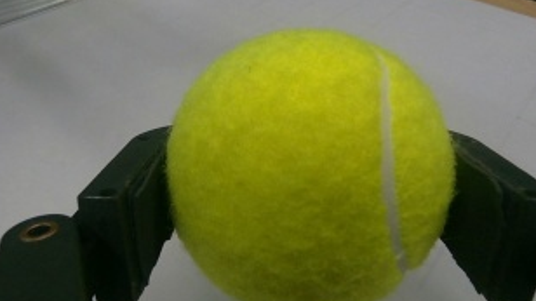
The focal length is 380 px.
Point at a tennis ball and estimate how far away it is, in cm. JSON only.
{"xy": [312, 153], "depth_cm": 5.1}
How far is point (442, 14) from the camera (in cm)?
31.0
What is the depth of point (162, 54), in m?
0.254
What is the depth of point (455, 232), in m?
0.075
